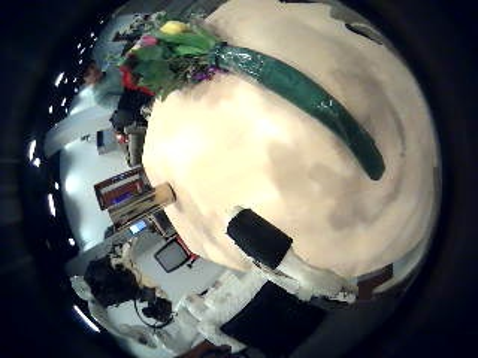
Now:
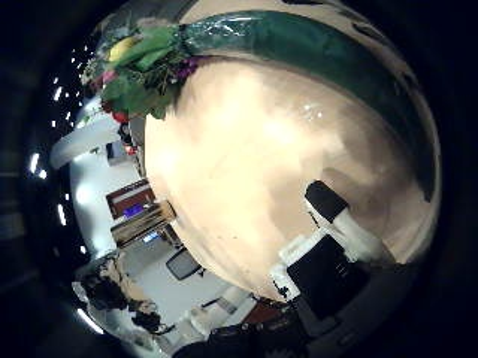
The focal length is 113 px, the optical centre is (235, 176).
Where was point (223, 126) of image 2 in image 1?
[246, 109]
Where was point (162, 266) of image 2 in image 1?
[149, 257]
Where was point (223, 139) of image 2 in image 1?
[245, 119]
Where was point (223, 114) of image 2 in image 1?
[248, 101]
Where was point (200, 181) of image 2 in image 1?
[215, 156]
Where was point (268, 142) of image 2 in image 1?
[281, 123]
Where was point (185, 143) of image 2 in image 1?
[204, 123]
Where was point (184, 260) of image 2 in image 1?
[173, 251]
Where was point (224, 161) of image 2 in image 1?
[244, 137]
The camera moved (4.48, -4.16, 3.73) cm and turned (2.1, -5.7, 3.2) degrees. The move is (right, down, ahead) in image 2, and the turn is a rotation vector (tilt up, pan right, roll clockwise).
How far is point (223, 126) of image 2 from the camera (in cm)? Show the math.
Same point in image 1: (246, 109)
Lens distortion: too large to triangulate
Depth ≈ 13.3 cm
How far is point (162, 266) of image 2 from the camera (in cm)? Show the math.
Same point in image 1: (149, 257)
Lens distortion: too large to triangulate
Depth ≈ 158.9 cm
